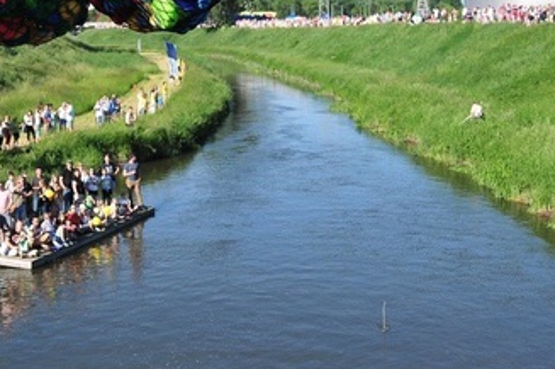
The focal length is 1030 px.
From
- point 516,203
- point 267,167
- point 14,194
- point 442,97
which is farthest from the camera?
point 442,97

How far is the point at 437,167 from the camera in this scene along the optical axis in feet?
114

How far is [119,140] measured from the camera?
112 feet

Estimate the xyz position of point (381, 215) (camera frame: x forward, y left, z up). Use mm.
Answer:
(27209, -2723, -787)

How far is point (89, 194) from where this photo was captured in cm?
2719

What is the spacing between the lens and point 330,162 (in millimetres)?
35466

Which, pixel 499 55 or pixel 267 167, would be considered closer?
pixel 267 167

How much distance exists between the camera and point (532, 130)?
34.7 meters

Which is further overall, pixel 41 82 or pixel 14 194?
pixel 41 82

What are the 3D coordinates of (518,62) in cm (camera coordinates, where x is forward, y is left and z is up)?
(4747, -1119, 568)

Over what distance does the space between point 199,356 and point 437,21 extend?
181 ft

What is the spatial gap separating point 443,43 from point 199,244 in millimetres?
40502

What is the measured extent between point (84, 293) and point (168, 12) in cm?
1753

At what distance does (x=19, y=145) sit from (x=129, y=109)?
34.7 ft

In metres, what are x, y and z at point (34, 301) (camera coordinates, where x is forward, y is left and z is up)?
(20.43, 4.77, -2.28)

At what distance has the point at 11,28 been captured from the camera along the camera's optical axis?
4133 millimetres

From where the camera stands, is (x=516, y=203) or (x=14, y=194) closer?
(x=14, y=194)

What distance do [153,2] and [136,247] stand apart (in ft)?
68.7

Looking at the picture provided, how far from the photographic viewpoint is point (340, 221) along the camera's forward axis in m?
26.4

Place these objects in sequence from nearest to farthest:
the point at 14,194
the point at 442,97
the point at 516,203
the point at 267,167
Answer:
1. the point at 14,194
2. the point at 516,203
3. the point at 267,167
4. the point at 442,97

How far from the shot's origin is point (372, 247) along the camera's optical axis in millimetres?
23872

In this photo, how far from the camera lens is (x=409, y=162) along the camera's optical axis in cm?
3586

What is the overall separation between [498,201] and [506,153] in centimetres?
342
